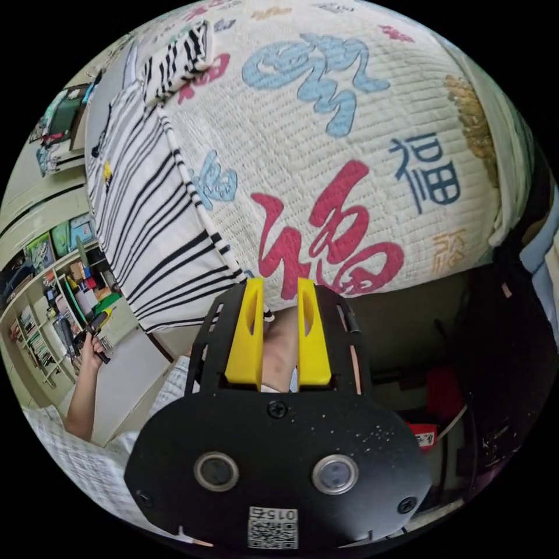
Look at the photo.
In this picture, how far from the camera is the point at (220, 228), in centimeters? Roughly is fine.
21 cm
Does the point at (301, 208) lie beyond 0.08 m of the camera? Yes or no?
Yes
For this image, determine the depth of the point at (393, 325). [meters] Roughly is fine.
0.70 m
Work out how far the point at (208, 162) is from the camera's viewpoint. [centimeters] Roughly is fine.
16 cm
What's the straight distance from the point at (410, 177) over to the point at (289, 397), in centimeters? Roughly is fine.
20 cm
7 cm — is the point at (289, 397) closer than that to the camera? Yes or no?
Yes
